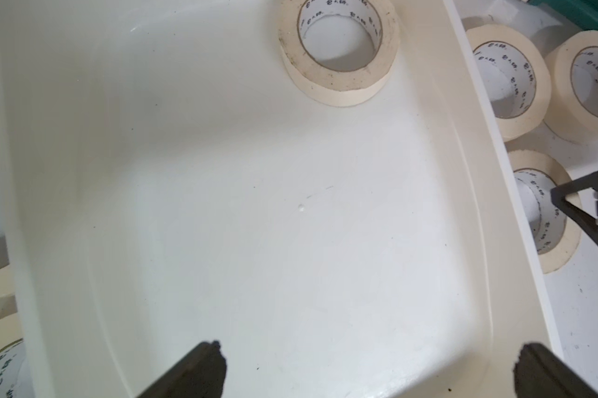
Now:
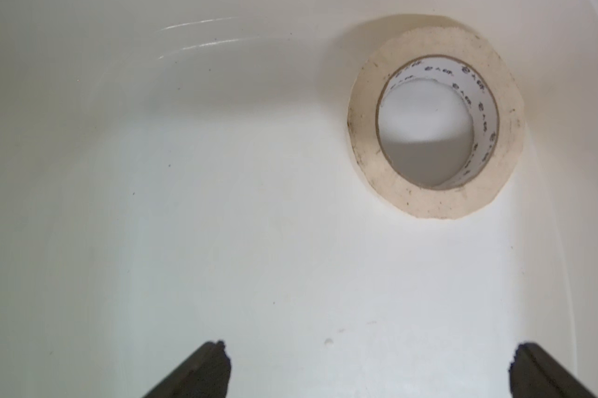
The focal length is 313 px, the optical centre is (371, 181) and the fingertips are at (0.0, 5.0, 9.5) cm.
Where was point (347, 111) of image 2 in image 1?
[277, 32]
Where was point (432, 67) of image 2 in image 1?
[331, 0]
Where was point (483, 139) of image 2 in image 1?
[377, 40]
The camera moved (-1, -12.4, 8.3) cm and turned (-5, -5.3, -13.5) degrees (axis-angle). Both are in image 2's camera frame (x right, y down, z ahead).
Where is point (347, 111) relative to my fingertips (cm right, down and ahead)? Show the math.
In image 1: (277, 32)
Lens distortion: small, but non-square pixels can throw off triangulation
Estimated depth: about 19.3 cm
Right of the camera: about -1.5 cm
Down from the camera: about -4.0 cm
From the fingertips = (right, down, depth) - fingertips = (-1.5, -4.0, 19.3) - (0.0, 5.0, 9.5) = (-1.5, -9.0, 9.8) cm
Would the fingertips close on that exact spot? no
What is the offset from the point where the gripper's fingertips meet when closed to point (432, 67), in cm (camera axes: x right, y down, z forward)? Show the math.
In image 1: (331, 0)
Lens distortion: small, but non-square pixels can throw off triangulation
Estimated depth: about 21.3 cm
Right of the camera: about 4.2 cm
Down from the camera: about -7.3 cm
From the fingertips = (right, down, depth) - fingertips = (4.2, -7.3, 21.3) - (0.0, 5.0, 9.5) = (4.2, -12.3, 11.8) cm
Would the fingertips close on that exact spot? no
